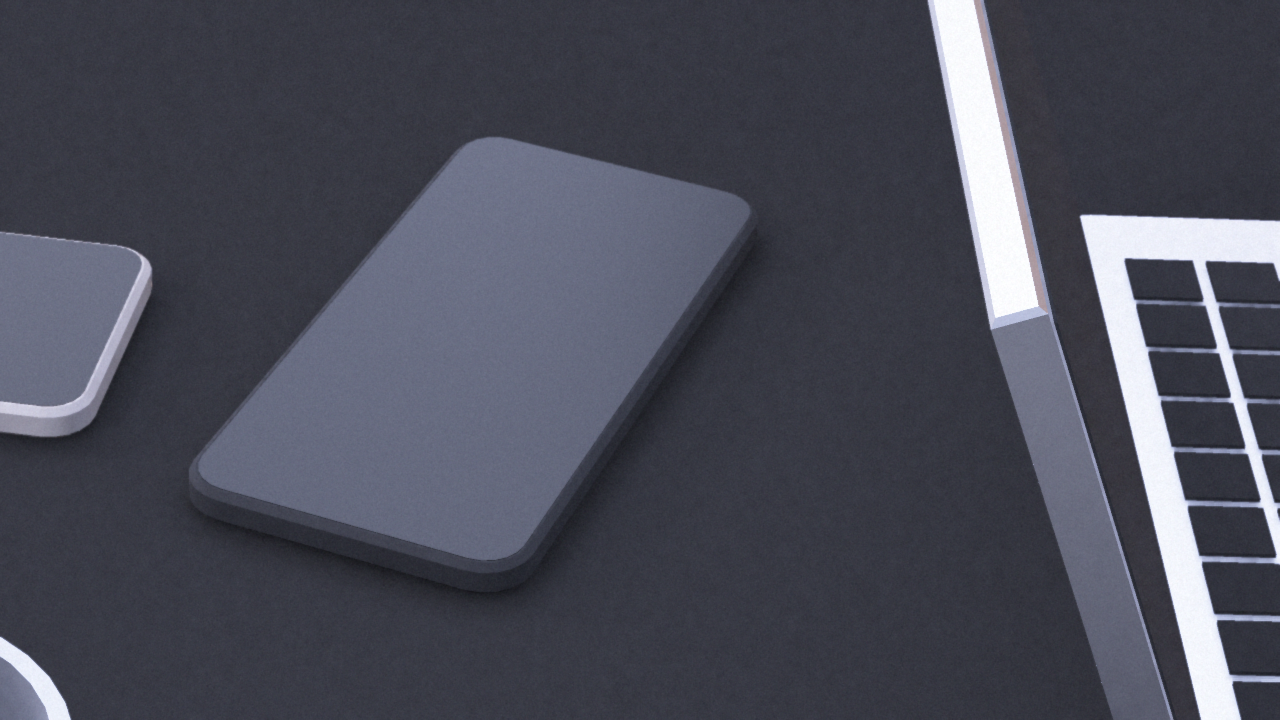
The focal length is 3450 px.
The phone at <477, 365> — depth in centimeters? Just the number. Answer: 76
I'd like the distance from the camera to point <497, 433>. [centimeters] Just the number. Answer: 74
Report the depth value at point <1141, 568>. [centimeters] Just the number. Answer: 55
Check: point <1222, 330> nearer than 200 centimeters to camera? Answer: yes
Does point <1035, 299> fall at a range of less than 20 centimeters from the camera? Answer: no
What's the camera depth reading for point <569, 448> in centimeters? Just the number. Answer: 74
